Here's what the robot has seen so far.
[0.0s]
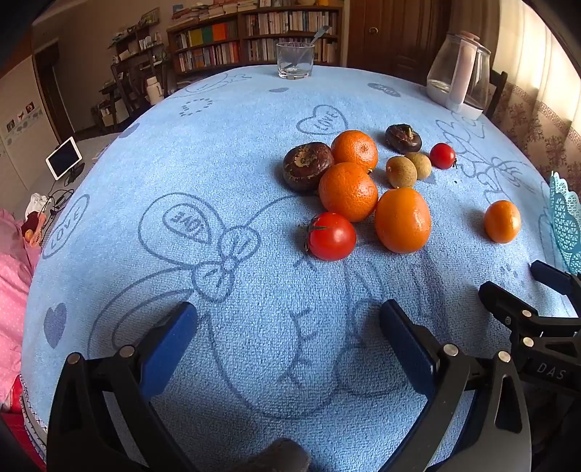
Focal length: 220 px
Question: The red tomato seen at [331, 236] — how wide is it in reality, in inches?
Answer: 1.1 inches.

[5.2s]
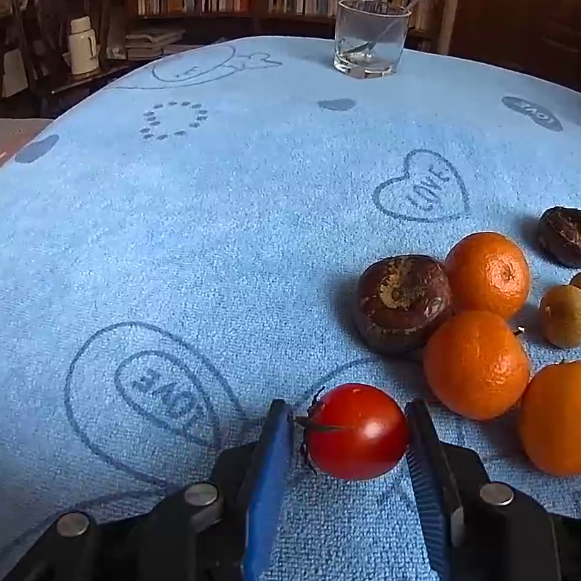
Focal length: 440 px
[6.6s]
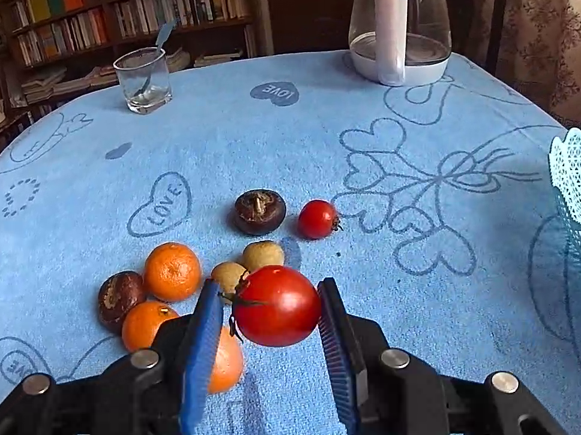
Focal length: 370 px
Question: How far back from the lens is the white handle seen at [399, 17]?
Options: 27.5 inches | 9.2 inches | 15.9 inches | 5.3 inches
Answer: 15.9 inches

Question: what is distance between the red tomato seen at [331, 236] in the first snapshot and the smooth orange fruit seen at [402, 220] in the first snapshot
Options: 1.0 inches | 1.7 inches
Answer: 1.7 inches

